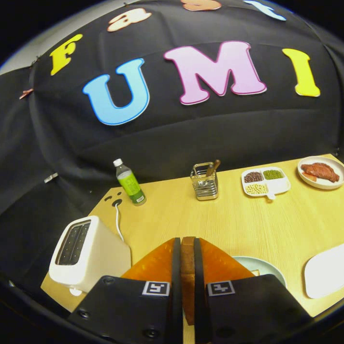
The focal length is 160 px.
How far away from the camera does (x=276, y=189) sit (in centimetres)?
41.0

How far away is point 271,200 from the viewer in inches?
15.72

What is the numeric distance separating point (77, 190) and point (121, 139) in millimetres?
542

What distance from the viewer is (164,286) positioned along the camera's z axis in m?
0.06

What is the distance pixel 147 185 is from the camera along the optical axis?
733mm

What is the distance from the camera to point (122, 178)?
56.4cm

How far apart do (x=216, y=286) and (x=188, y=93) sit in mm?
648

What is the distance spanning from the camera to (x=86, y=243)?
0.23 m

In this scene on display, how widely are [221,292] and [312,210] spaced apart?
1.430ft

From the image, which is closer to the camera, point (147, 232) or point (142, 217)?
point (147, 232)

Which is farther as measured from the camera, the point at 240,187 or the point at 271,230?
the point at 240,187

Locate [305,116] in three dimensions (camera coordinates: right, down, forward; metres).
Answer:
(0.569, -0.290, 0.469)

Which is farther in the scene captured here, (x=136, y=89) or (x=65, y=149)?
(x=65, y=149)

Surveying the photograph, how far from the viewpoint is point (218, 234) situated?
364mm

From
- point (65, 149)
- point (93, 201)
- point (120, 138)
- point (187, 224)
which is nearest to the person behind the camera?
point (187, 224)

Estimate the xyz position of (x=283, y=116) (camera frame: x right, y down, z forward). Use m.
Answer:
(0.455, -0.272, 0.501)

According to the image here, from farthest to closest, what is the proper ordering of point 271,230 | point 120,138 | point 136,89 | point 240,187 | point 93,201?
point 93,201, point 120,138, point 136,89, point 240,187, point 271,230

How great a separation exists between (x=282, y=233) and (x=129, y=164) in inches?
28.27

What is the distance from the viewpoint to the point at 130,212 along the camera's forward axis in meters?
0.57

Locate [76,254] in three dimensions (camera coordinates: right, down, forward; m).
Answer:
(-0.187, 0.172, 0.218)

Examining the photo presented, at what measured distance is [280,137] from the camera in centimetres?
55.0

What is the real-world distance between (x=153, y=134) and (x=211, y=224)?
0.48 m

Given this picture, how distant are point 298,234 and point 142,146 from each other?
0.70m
